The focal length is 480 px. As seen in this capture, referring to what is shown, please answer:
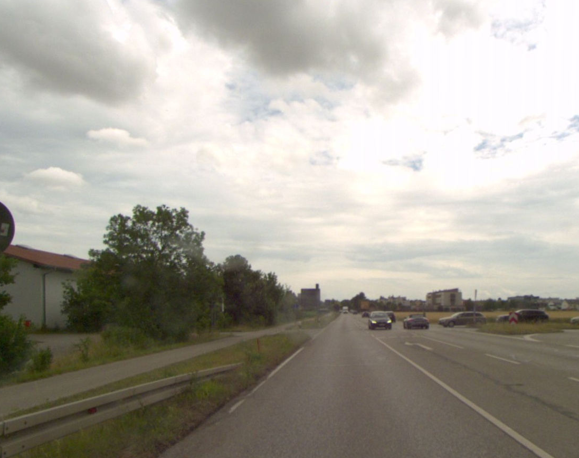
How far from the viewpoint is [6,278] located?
3877cm

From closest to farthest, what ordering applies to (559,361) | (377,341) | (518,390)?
1. (518,390)
2. (559,361)
3. (377,341)

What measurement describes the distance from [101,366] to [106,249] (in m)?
13.3

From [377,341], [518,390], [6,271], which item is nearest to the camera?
[518,390]

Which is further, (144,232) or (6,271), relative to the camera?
(6,271)

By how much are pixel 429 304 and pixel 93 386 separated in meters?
56.9

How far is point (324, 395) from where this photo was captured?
9205 millimetres

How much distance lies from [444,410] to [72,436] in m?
5.40

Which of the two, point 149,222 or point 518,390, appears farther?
point 149,222

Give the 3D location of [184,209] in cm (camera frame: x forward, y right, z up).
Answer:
(3244, -640, 101)

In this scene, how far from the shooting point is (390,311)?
63075 mm

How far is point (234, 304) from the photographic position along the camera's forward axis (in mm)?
53783

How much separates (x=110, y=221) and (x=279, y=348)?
16844 mm

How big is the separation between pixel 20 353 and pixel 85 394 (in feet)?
12.0

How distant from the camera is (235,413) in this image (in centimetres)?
796

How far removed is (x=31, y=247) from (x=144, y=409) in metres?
63.7

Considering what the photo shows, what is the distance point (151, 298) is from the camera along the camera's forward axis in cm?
2866

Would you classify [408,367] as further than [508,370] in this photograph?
Yes

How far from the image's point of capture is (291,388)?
10.5 meters

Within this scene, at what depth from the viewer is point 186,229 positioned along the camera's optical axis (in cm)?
3207

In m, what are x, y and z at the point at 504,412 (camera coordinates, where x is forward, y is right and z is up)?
(6.95, 3.46, -2.89)

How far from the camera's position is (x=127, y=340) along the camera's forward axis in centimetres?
2515

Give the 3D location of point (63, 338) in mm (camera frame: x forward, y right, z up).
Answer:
(37835, -16809, -8420)
